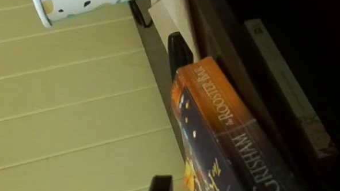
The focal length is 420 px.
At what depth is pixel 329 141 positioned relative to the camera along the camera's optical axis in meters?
0.375

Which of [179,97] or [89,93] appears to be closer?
[179,97]

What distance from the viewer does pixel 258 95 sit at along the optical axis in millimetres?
233

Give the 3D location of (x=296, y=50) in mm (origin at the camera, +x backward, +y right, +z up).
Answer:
(-423, 128, 46)

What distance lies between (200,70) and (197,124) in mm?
45

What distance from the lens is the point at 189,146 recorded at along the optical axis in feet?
0.841

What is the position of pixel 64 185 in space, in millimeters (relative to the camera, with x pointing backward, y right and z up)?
(-532, -131, -112)

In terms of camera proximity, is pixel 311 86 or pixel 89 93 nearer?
pixel 311 86

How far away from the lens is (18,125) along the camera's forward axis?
1.955 feet

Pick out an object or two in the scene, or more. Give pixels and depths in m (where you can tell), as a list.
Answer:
- folded napkin [173,10]: 0.327 m
- book [252,175]: 0.188 m
- shelf [153,51]

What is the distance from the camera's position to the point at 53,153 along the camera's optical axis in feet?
1.848

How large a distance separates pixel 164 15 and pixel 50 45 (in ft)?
1.216

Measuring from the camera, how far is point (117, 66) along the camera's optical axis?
2.193 feet

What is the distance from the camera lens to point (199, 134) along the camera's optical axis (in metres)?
0.235

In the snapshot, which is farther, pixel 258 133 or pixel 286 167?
pixel 258 133

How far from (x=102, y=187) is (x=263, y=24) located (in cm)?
27.6

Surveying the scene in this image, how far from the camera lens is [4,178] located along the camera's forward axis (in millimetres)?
541

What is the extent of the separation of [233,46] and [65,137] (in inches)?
14.84
